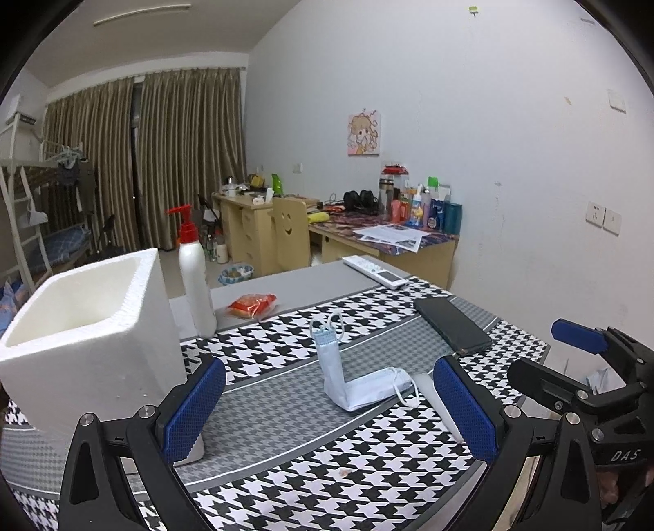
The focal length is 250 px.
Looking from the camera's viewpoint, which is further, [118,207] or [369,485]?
[118,207]

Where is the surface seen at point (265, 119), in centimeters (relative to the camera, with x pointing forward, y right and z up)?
(252.1, -77.0, 200.7)

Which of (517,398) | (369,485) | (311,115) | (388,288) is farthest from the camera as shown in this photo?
(311,115)

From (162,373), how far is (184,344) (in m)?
0.222

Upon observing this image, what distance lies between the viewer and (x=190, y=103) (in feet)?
8.179

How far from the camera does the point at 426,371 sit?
0.308m

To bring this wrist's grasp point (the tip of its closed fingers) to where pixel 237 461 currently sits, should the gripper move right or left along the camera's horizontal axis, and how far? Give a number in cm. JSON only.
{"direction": "left", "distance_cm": 8.7}

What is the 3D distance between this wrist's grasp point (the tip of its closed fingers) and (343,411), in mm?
162

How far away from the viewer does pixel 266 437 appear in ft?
0.710

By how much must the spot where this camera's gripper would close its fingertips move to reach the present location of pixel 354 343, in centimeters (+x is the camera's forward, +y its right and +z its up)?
(23.4, 3.7, -5.2)

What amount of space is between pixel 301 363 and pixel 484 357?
10.92 inches

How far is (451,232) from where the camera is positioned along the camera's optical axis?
1.089 meters

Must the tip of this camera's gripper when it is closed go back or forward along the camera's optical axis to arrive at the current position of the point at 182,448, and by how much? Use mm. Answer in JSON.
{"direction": "back", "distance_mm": 68}

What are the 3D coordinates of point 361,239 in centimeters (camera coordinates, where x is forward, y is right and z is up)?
(89.4, 11.6, 16.4)

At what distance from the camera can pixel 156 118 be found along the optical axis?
2.285m

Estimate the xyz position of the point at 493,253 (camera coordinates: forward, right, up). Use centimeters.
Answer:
(97.8, 75.7, 14.7)

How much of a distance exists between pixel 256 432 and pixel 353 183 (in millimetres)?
1666

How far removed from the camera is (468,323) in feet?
1.275

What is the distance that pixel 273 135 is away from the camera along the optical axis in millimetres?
2445

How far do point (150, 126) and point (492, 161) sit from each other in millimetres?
3866

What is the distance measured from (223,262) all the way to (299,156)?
1418 mm

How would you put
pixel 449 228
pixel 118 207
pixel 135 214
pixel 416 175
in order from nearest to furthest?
pixel 449 228 < pixel 416 175 < pixel 118 207 < pixel 135 214

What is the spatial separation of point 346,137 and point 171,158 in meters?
2.691

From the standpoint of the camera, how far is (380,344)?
36.4 centimetres

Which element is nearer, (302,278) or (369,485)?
(369,485)

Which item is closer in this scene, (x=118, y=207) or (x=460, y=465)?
(x=460, y=465)

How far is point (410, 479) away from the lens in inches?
6.82
